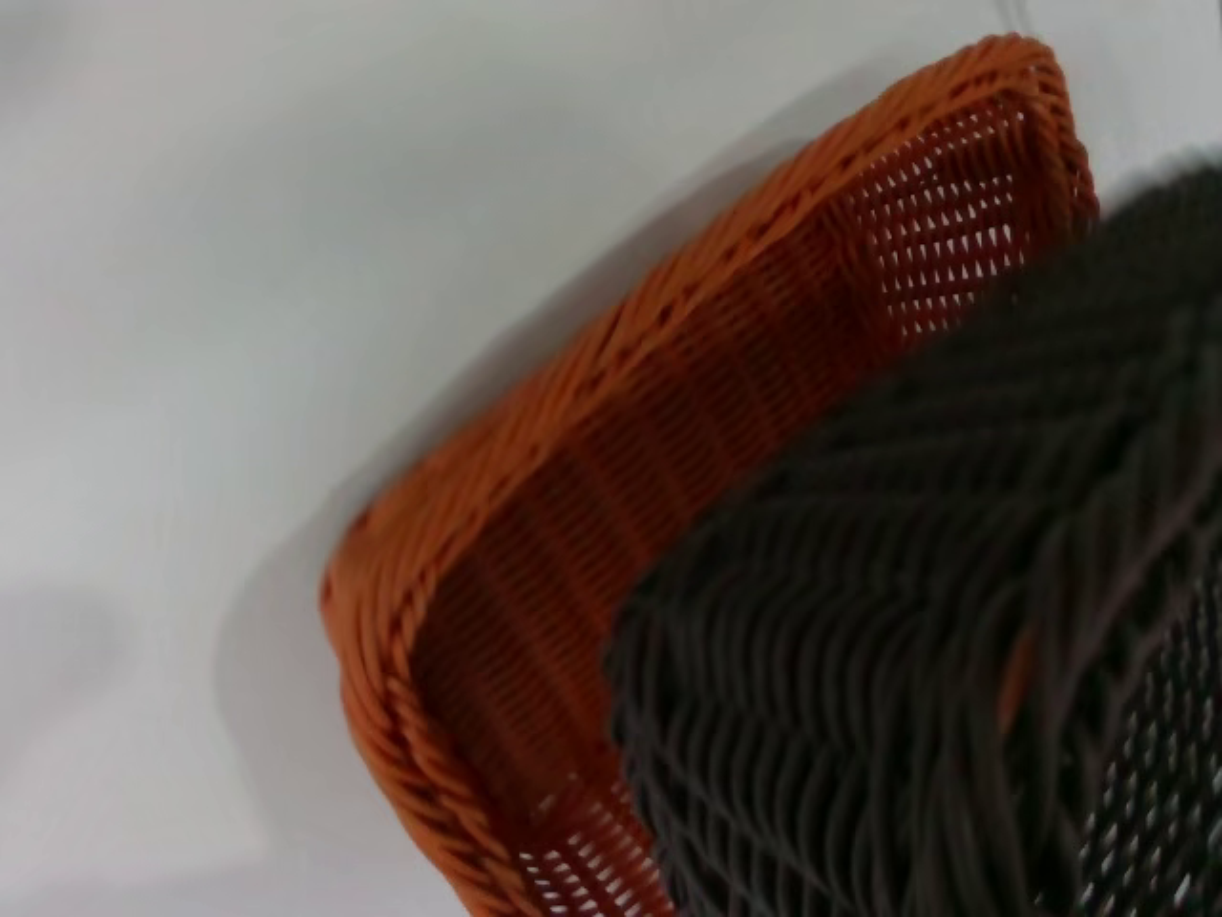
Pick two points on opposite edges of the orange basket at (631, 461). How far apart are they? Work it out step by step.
True span ≈ 24.0 cm
Opposite edges: (429, 856), (893, 86)
Span in the image = √((893 − 429)² + (856 − 86)²) = 899 px
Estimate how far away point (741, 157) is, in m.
0.402
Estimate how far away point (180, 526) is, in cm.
29.8
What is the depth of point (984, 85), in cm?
34.9
